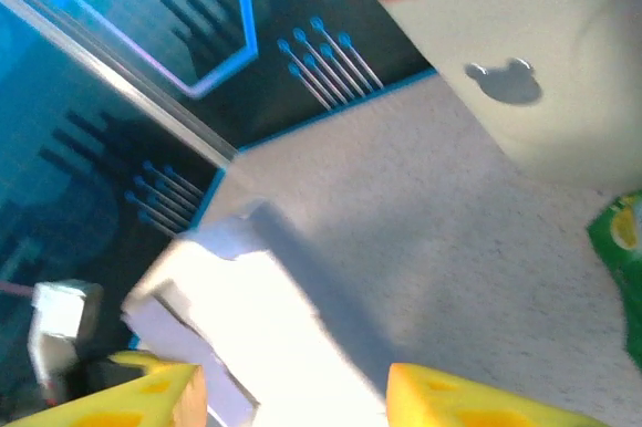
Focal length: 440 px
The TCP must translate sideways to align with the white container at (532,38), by thirteen centimetres to the right.
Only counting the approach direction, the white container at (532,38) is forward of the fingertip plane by eighteen centimetres.
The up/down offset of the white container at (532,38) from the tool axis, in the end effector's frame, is six centimetres up.
